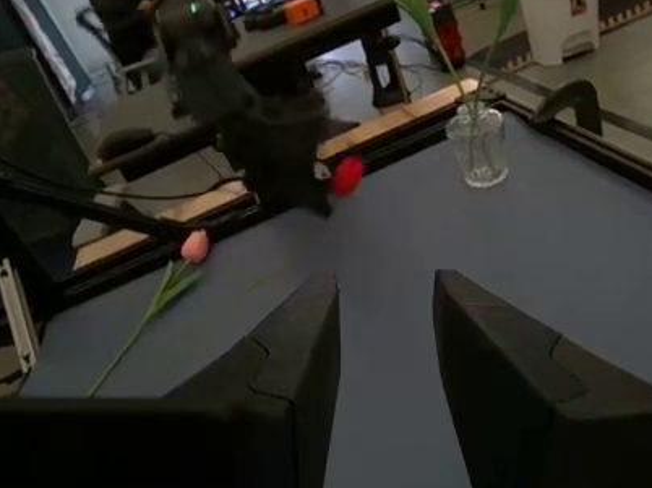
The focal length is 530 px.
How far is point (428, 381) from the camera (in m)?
0.44
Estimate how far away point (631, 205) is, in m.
0.54
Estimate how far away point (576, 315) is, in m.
0.45
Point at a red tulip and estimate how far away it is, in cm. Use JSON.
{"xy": [347, 174], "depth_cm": 77.1}
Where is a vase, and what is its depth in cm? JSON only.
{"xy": [474, 130], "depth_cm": 62.9}
